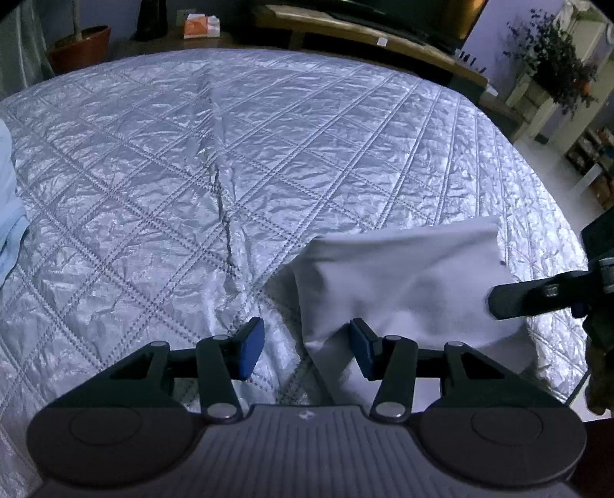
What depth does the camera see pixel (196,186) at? Around 21.4 cm
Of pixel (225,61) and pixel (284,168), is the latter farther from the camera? Nope
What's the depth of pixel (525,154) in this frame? Around 164.2 cm
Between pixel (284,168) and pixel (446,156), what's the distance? Around 23.6 cm
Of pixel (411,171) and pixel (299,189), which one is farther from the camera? Pixel (411,171)
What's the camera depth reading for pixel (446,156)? Around 33.7 cm
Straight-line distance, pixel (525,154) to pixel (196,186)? Around 244.8 cm
